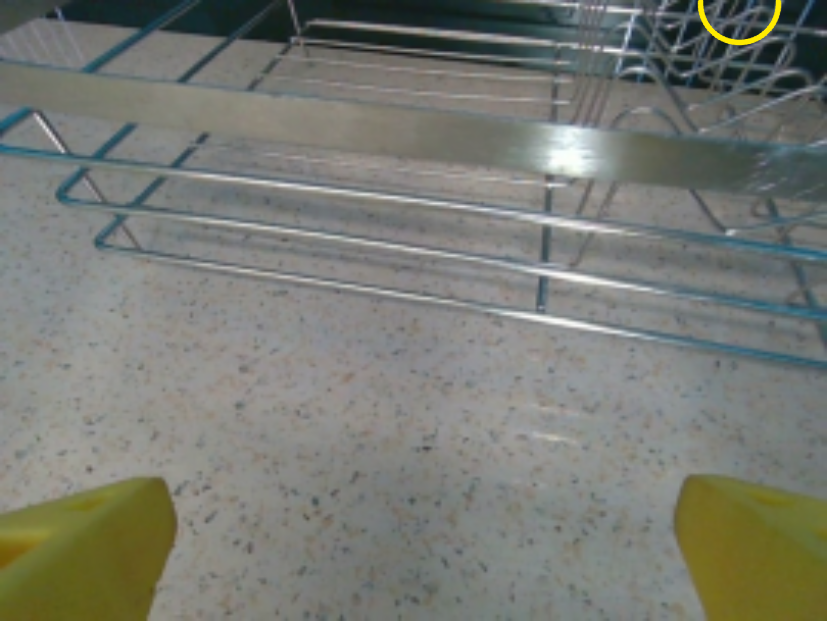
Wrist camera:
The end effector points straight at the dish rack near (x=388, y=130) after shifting 1.0 cm left and 5.5 cm up.
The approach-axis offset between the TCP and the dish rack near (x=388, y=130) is 9.1 cm.
